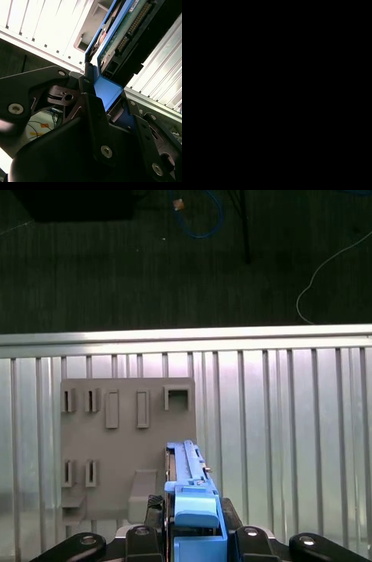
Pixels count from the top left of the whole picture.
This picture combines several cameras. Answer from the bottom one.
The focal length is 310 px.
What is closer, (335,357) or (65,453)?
(65,453)

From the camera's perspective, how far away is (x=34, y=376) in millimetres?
465

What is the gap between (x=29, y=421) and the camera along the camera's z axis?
462 millimetres

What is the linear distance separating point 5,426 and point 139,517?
0.903 feet

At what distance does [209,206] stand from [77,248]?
0.595m

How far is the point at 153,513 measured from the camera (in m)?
0.127

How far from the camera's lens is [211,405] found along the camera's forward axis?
1.592 ft

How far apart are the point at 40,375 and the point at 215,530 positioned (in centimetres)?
42.3

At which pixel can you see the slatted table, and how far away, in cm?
(295, 446), 49.5 cm

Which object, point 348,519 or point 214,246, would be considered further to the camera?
point 214,246

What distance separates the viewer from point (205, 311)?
1.315 meters

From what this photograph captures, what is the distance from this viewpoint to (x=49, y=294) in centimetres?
125.7

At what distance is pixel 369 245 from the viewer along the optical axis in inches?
55.19

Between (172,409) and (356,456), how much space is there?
308 millimetres

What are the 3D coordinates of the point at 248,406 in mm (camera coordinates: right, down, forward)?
(98, 49, 490)

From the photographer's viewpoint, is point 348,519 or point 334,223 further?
point 334,223

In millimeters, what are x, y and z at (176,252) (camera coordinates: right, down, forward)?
(-42, -527, 1309)

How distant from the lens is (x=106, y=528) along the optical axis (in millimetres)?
466
